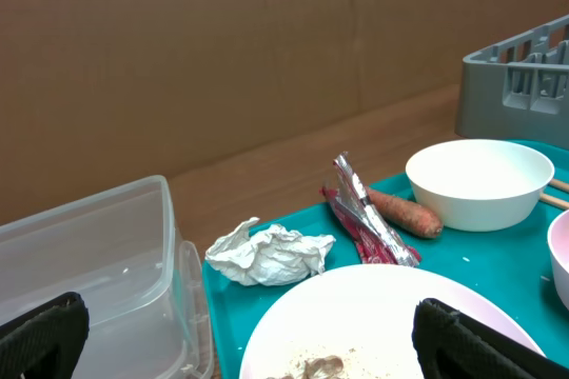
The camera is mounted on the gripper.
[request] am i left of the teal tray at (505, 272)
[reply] Yes
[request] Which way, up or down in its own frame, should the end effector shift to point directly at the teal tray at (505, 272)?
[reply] down
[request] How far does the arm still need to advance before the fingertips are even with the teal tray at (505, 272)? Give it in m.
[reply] 0.148
